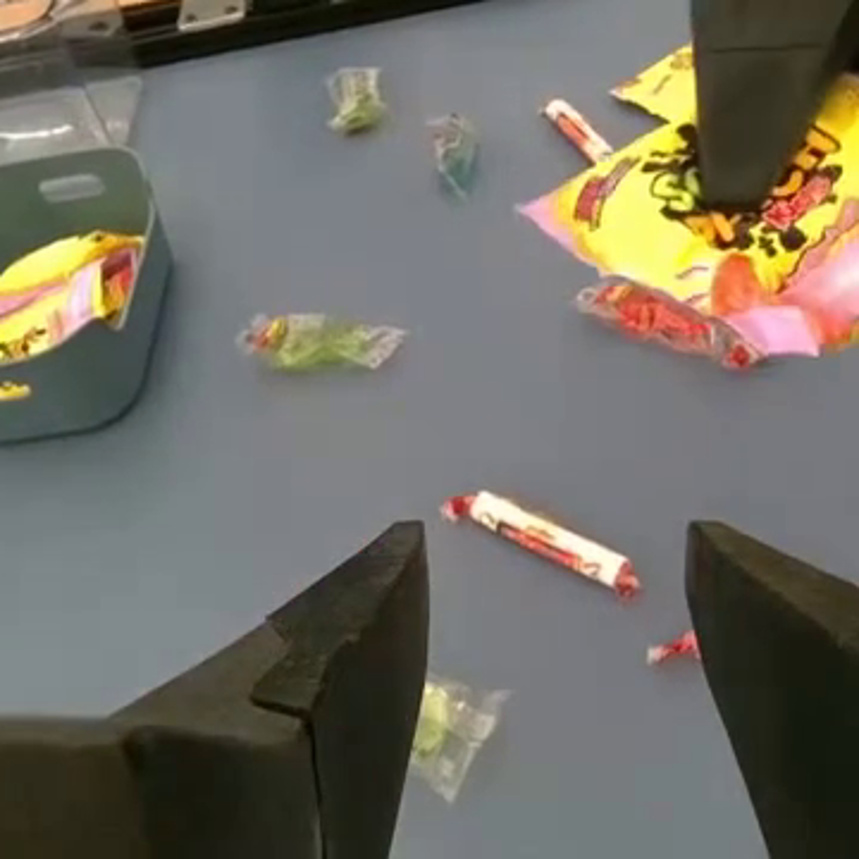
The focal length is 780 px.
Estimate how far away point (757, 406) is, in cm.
32.3
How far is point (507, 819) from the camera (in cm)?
23.8
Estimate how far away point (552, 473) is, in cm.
31.4
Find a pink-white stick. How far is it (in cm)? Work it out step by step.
Pixel: (540, 542)
Opposite edges: (452, 497), (636, 578)
Span in pixels = √((636 − 452)² + (578 − 497)²) = 201 px
Real span ≈ 7.7 cm
Depth = focal length × real span ÷ span in pixels = 780 × 7.7 ÷ 201 = 29.9 cm
